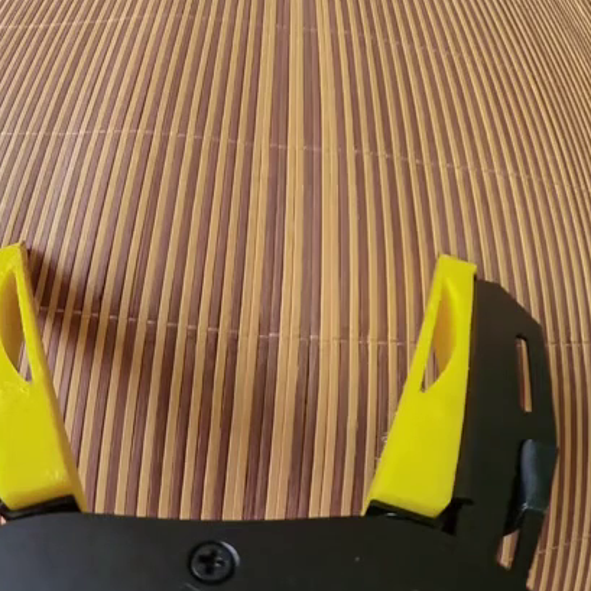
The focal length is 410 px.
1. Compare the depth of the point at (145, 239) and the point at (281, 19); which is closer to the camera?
the point at (145, 239)
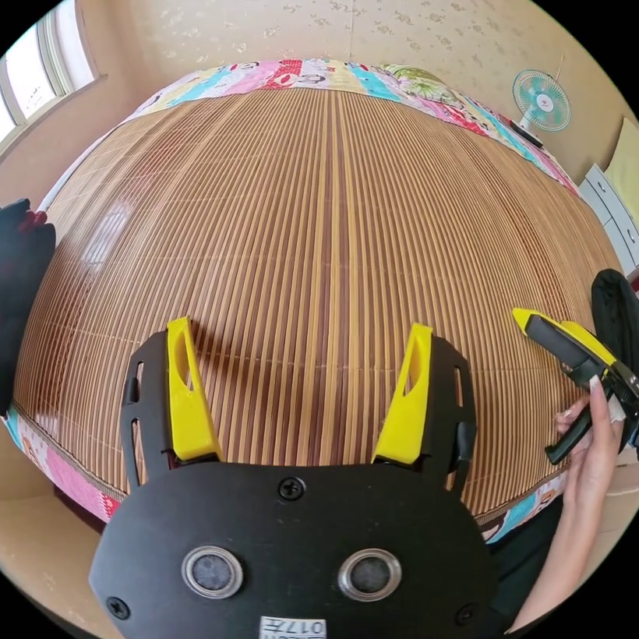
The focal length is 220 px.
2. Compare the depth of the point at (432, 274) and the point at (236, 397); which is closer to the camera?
the point at (236, 397)
